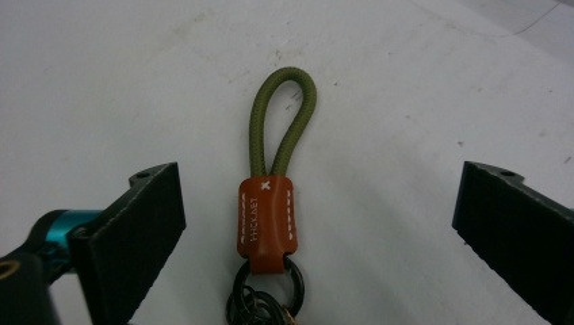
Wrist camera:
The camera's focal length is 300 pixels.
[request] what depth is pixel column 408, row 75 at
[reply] approx. 6.3 inches
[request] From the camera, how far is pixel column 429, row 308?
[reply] approx. 4.4 inches
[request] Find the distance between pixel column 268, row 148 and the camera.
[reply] approx. 5.8 inches
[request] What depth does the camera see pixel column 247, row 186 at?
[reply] approx. 4.9 inches
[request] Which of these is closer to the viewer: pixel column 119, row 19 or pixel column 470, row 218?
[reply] pixel column 470, row 218
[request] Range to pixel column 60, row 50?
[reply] approx. 7.7 inches
